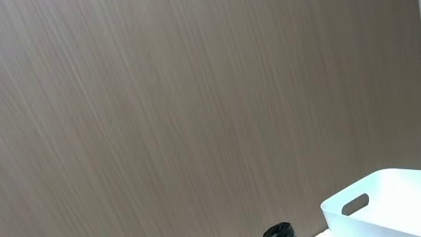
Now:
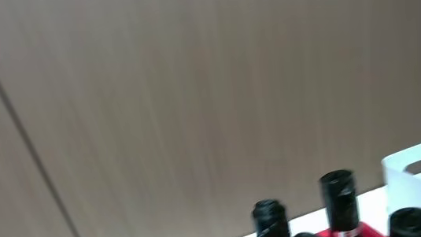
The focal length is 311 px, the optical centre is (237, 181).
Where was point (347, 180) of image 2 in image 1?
[286, 232]
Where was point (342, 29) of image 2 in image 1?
[264, 101]
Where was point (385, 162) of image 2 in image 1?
[324, 206]
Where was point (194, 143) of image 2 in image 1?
[148, 219]
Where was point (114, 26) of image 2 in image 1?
[60, 127]
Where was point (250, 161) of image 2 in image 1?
[204, 226]
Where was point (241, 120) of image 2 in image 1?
[189, 190]
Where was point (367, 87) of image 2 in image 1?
[296, 144]
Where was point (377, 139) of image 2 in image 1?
[315, 186]
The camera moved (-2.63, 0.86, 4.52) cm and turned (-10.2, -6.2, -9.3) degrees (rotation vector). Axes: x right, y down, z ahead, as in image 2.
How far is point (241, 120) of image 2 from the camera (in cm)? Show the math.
Same point in image 1: (189, 190)
Lens distortion: small
Corrected for the turn = (189, 190) rotated by (10.2, 6.2, 9.3) degrees = (226, 129)
Shift in x = 226 - 241 = -15 px
Pixels from centre = 226 - 237 = -11 px
Depth = (focal length * move right - pixels from centre * move ahead) / shift = (311 * (-2.63) - (-11) * 4.52) / (-15) = (-817.93 - (-49.72)) / (-15) = -768.21 / (-15) = 51.2 cm
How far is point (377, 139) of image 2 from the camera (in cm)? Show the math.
Same point in image 1: (315, 186)
Lens distortion: small
Corrected for the turn = (315, 186) rotated by (10.2, 6.2, 9.3) degrees = (355, 146)
Shift in x = 355 - 377 = -22 px
Pixels from centre = 355 - 237 = 118 px
Depth = (focal length * move right - pixels from centre * move ahead) / shift = (311 * (-2.63) - 118 * 4.52) / (-22) = (-817.93 - 533.36) / (-22) = -1351.29 / (-22) = 61.4 cm
